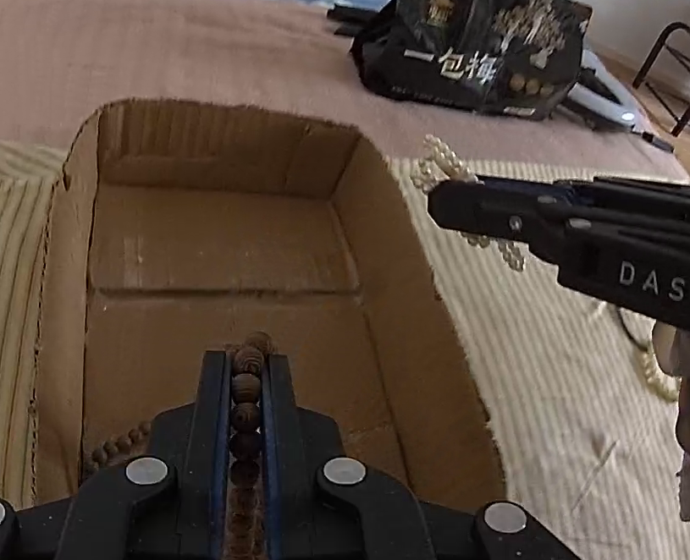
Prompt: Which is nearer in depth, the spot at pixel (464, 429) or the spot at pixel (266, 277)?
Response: spot at pixel (464, 429)

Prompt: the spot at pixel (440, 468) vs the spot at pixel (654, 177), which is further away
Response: spot at pixel (654, 177)

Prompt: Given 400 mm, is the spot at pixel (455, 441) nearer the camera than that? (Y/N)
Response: Y

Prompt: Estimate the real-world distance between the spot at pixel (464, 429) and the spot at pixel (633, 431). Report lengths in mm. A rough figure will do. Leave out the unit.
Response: 193

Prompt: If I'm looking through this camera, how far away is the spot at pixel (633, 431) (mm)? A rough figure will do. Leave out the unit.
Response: 325

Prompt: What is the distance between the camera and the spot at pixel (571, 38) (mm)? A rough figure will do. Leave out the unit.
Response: 476

